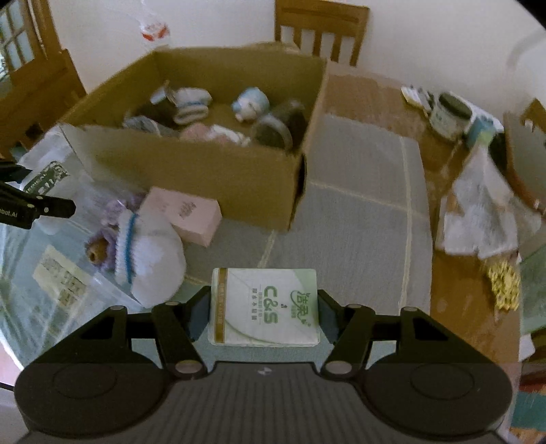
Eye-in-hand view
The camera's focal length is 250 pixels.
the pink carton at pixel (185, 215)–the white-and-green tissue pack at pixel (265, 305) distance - 14.1 cm
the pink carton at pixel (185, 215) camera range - 22.5 cm
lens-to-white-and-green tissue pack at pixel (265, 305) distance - 11.7 cm
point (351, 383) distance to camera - 4.9 cm
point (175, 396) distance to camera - 4.3 cm
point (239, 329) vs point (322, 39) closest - point (239, 329)
